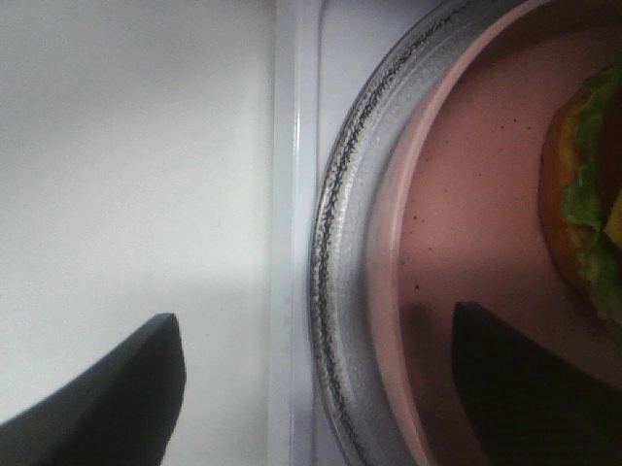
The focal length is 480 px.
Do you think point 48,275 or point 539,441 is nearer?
point 539,441

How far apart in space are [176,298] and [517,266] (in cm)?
13.6

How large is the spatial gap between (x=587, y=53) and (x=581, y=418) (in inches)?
6.62

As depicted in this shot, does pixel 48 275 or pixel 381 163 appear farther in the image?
pixel 48 275

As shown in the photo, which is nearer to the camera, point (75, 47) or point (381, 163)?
point (381, 163)

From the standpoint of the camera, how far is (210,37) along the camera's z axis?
19.9 centimetres

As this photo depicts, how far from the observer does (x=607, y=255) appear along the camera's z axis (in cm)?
17.7

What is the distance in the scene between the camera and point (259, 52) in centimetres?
20.5

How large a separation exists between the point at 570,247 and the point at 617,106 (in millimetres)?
56

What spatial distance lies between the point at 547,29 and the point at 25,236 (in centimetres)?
20.3

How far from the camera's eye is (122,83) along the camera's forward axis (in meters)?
0.189

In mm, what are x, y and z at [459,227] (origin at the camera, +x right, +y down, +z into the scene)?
(56, 5, 185)

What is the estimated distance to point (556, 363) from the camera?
89mm

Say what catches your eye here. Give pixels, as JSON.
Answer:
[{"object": "glass turntable", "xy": [340, 244]}]

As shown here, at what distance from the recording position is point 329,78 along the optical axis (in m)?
0.169

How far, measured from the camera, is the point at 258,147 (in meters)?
0.205

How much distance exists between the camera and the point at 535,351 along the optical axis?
0.305ft

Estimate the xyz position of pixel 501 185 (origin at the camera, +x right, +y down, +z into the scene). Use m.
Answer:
(0.075, -0.012, 0.193)
